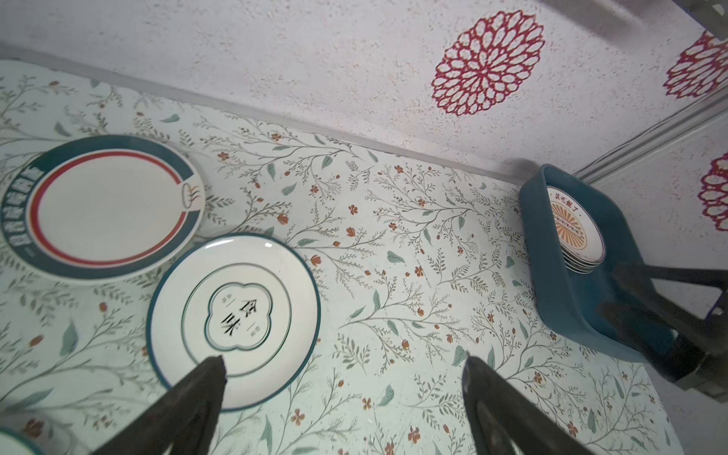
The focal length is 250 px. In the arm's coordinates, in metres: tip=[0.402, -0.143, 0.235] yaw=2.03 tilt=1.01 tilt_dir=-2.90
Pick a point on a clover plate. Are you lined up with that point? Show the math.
Clover plate: at (232, 319)
Spot straight below the gripper: (274, 375)
Error right in the image ≈ -0.053 m
Error up in the image ≈ 0.053 m
Image right, in the arm's axes = (cos(yaw), sin(yaw)) = (cos(2.03), sin(2.03)) = (-0.443, 0.896)
Image up, in the arm's axes = (-sin(yaw), cos(yaw)) = (-0.896, -0.443)
Move = error right · image right + error up · image up = -0.053 · (-0.443, 0.896) + 0.053 · (-0.896, -0.443) = (-0.024, -0.071) m
New position = tip + move = (0.402, -0.143) + (-0.024, -0.071) = (0.378, -0.214) m
Length of the move = √((-0.024)² + (-0.071)²) = 0.075 m
Lined up (within 0.02 m)? 0.075 ≥ 0.02, so no
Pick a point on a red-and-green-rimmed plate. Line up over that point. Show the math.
Red-and-green-rimmed plate: at (102, 205)
Spot straight below the gripper: (274, 375)
Error right in the image ≈ -0.214 m
Error up in the image ≈ 0.163 m
Image right, in the arm's axes = (cos(yaw), sin(yaw)) = (cos(2.03), sin(2.03)) = (-0.443, 0.896)
Image up, in the arm's axes = (-sin(yaw), cos(yaw)) = (-0.896, -0.443)
Move = error right · image right + error up · image up = -0.214 · (-0.443, 0.896) + 0.163 · (-0.896, -0.443) = (-0.051, -0.264) m
New position = tip + move = (0.402, -0.143) + (-0.051, -0.264) = (0.351, -0.407) m
Length of the move = √((-0.051)² + (-0.264)²) = 0.269 m
Lined up to begin with (within 0.02 m)? 0.269 ≥ 0.02, so no
